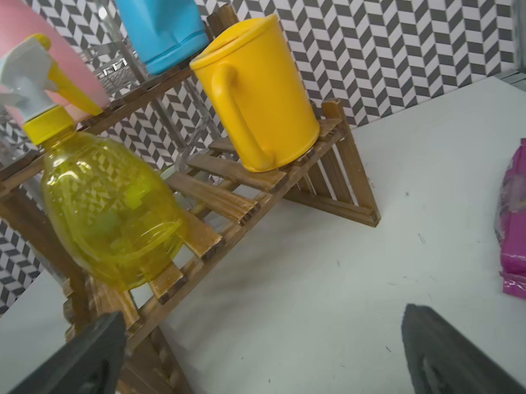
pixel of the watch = Can't see any watch.
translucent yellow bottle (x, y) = [109, 208]
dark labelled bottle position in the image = Not in view.
